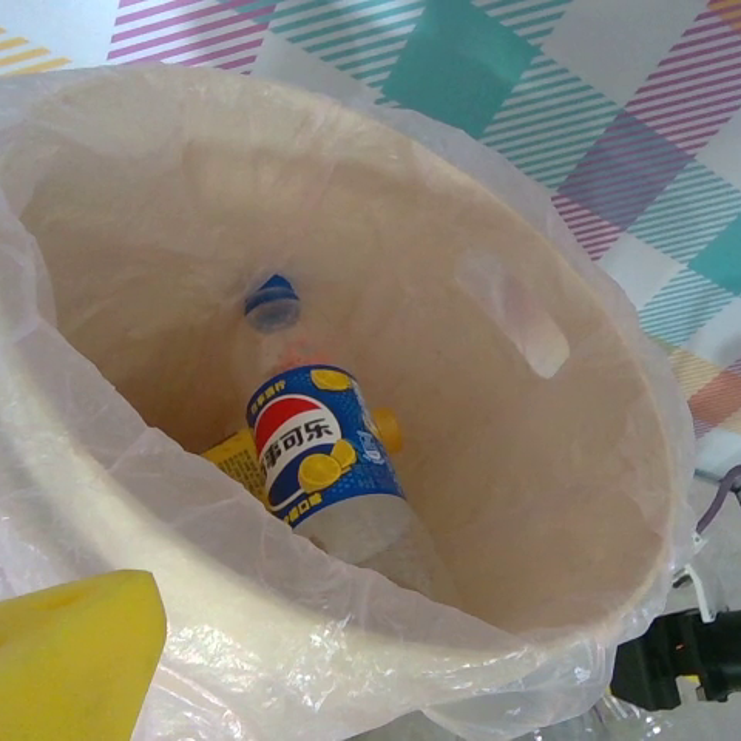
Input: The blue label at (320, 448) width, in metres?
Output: 0.052 metres.
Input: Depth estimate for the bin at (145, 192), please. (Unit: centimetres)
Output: 26.0 centimetres.
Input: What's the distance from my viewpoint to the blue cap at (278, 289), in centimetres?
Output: 35.0 centimetres.
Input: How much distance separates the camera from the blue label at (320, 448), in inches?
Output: 10.1 inches.
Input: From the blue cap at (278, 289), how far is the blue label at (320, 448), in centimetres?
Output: 13.1 centimetres.
